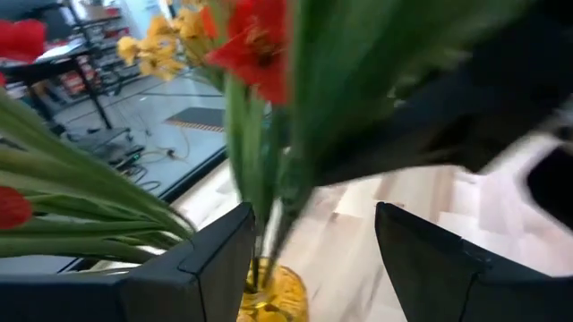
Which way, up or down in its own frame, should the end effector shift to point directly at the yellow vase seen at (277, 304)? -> Down
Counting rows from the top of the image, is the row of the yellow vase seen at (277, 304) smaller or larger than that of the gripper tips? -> Larger
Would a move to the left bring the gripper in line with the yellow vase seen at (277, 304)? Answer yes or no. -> Yes
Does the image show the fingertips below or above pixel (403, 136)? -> Below
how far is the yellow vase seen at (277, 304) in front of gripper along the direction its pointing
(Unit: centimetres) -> 6.6 cm
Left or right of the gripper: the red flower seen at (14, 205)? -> Left
